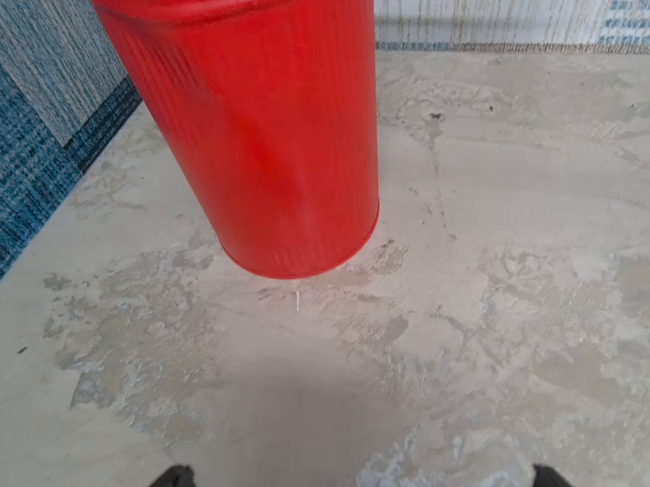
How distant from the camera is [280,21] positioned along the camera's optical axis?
0.420ft

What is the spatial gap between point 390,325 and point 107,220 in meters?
0.194

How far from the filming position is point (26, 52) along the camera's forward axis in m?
0.329

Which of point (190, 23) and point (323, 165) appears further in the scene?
point (323, 165)

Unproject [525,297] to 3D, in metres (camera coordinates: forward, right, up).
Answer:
(0.192, 0.105, -0.026)

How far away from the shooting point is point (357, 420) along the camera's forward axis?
16.7cm

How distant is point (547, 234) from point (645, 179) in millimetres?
83

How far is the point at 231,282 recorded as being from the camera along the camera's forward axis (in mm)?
222

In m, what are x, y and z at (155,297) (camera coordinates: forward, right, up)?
(0.223, -0.091, -0.028)

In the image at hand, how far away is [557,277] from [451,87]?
0.181 meters

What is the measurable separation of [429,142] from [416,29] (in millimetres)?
142

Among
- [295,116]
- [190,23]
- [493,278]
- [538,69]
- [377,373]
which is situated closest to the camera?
[190,23]

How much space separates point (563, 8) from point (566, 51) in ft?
0.105

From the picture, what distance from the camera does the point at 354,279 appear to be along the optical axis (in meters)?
0.213

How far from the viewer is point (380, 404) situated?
17.1 centimetres

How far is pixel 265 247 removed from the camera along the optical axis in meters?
0.201

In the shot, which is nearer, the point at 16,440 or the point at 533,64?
the point at 16,440

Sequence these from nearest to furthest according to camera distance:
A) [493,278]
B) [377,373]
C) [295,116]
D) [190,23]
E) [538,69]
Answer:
[190,23] < [295,116] < [377,373] < [493,278] < [538,69]

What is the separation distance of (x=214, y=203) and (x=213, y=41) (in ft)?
0.243

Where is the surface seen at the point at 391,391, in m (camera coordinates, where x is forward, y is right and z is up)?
(0.173, 0.031, -0.064)

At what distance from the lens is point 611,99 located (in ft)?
0.923

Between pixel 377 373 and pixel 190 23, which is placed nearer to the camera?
pixel 190 23

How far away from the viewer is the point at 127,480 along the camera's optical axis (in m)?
0.167
